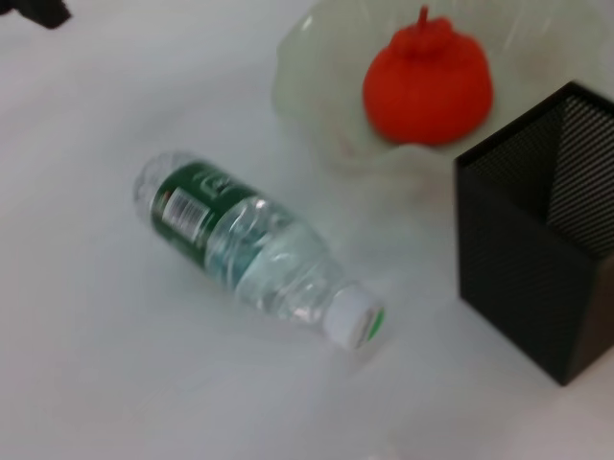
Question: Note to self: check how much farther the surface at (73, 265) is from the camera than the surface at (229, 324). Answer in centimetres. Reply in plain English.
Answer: The extra depth of the surface at (73, 265) over the surface at (229, 324) is 5.9 cm.

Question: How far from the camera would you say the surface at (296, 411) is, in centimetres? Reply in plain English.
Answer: The surface at (296, 411) sits 30.5 cm from the camera.

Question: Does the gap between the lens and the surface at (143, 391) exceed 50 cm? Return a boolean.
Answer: False

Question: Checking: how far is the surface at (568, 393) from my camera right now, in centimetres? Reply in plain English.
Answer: The estimated depth of the surface at (568, 393) from the camera is 28.2 cm.

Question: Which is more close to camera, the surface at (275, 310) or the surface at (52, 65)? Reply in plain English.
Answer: The nearer to the camera, of the surface at (275, 310) and the surface at (52, 65), is the surface at (275, 310).

